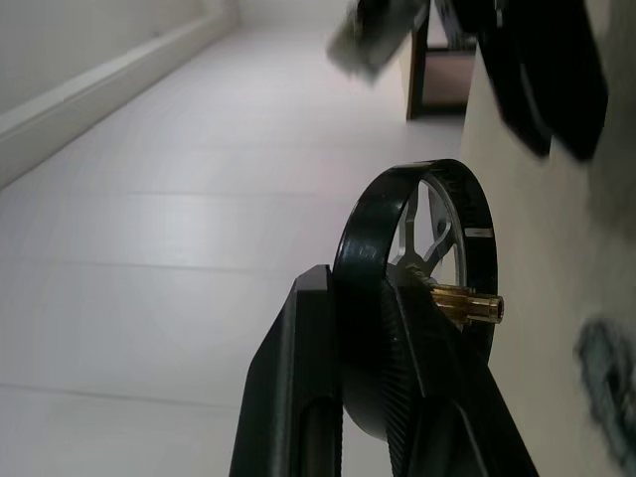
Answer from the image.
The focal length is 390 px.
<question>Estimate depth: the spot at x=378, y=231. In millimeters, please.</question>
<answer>92 mm</answer>
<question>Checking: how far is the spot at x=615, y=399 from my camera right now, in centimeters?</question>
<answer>17.2 cm</answer>
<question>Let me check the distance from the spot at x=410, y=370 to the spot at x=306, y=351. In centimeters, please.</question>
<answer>1.7 cm</answer>
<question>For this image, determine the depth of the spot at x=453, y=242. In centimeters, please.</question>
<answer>15.5 cm</answer>
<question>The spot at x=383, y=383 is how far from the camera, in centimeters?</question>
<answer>7.6 cm</answer>
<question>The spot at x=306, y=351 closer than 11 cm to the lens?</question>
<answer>yep</answer>
